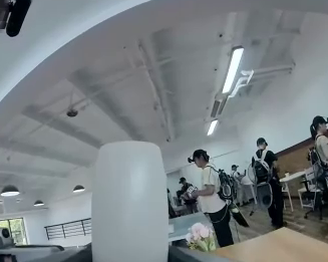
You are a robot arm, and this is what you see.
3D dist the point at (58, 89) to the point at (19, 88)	7.3ft.
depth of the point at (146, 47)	8.2ft.
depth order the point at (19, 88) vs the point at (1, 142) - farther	The point at (1, 142).
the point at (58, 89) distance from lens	8.8ft.
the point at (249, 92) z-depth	13.5ft.
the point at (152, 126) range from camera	17.9ft.
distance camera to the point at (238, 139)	20.7ft.
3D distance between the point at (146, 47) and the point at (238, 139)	17.5ft.
